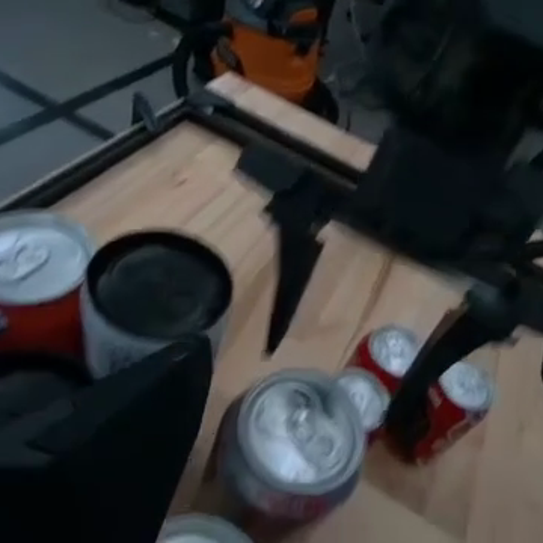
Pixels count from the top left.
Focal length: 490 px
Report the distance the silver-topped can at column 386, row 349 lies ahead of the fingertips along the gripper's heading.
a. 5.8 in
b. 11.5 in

b. 11.5 in

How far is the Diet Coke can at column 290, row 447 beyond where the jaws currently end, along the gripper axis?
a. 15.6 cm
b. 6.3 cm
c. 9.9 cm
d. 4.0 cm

b. 6.3 cm

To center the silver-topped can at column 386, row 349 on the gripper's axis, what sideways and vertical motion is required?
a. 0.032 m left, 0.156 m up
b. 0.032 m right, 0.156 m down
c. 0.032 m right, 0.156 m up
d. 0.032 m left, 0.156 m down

b. 0.032 m right, 0.156 m down

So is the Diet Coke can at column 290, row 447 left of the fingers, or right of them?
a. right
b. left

b. left

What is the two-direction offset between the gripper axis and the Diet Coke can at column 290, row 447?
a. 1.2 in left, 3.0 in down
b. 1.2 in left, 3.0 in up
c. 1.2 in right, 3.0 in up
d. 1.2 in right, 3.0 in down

a. 1.2 in left, 3.0 in down

